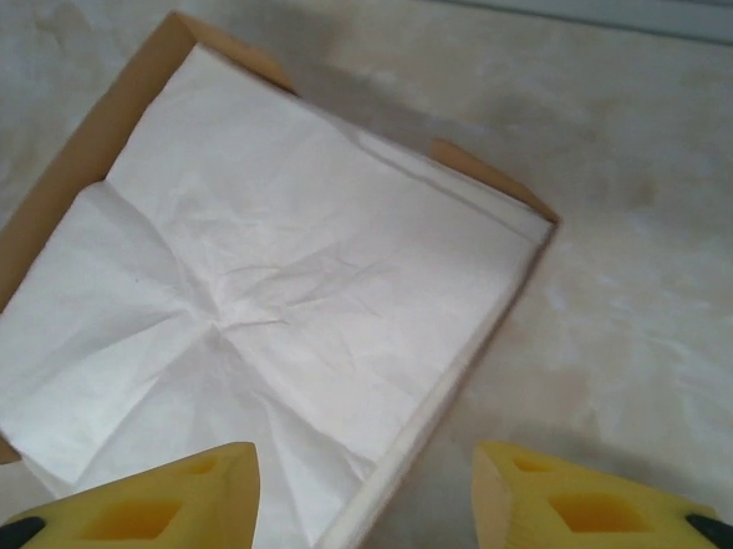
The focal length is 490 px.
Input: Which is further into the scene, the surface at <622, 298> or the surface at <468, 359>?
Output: the surface at <622, 298>
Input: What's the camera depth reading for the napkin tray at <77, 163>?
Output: 23.6 cm
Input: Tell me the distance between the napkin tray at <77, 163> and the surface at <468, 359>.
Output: 20.5 cm
